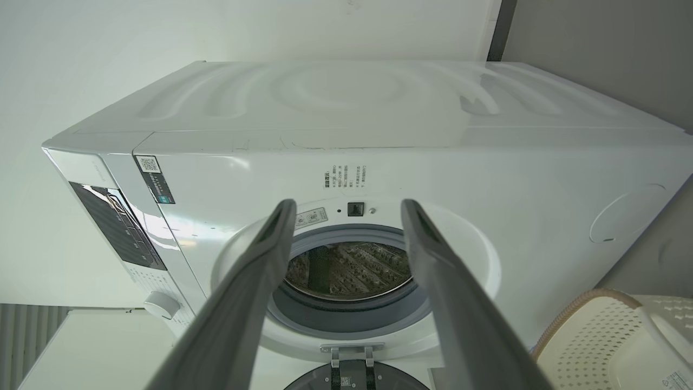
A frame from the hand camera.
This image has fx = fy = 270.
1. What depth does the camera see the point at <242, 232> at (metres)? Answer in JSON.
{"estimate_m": 0.357}
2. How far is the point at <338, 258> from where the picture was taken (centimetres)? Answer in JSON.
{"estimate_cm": 86.9}
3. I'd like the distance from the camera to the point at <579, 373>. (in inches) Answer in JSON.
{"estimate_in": 18.6}
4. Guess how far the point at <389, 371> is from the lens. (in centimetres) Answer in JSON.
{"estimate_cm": 57.7}
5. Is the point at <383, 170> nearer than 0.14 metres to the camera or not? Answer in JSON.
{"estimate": false}
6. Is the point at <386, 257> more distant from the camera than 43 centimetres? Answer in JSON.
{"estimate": true}
